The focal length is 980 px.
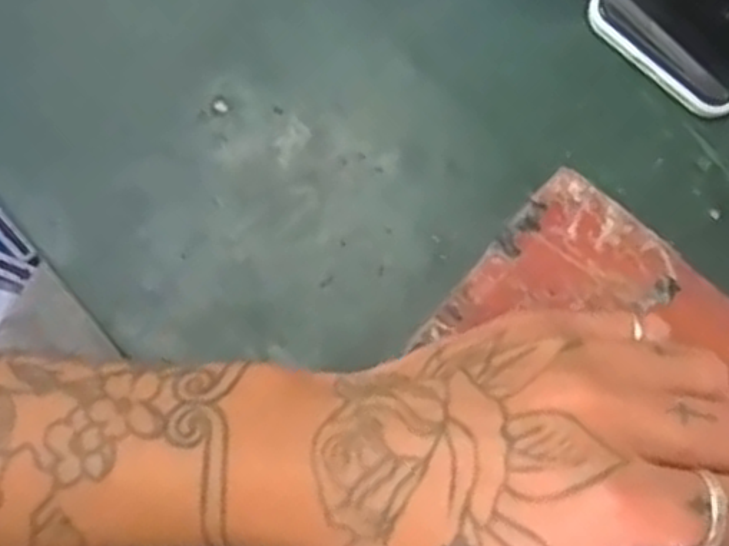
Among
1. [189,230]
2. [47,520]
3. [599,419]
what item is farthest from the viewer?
[189,230]

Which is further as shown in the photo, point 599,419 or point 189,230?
point 189,230

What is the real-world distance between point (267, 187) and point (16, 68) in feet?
0.382

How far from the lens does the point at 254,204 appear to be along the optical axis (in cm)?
39.2

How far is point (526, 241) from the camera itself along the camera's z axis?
0.351 m

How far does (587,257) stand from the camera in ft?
1.147

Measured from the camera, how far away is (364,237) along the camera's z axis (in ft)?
1.299

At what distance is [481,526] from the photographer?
27.1 cm

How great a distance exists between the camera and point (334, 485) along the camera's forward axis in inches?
11.33

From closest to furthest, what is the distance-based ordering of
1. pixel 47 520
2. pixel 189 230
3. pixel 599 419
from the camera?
1. pixel 599 419
2. pixel 47 520
3. pixel 189 230

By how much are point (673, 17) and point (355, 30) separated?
0.433 feet

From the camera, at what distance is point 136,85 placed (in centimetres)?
40.0

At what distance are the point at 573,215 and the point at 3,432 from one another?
203 millimetres

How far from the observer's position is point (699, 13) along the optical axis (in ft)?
1.297

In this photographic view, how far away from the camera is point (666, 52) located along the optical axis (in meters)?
0.396

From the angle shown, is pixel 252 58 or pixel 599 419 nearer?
pixel 599 419

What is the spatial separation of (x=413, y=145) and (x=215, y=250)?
9.1 centimetres

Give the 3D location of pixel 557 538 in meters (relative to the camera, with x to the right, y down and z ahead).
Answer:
(0.052, 0.070, 0.267)

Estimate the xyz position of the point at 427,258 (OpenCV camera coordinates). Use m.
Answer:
(0.025, -0.006, 0.395)

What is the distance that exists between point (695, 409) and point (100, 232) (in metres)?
0.234

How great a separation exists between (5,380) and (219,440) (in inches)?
2.87

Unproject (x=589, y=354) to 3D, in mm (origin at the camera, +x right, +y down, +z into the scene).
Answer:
(66, 24, 289)
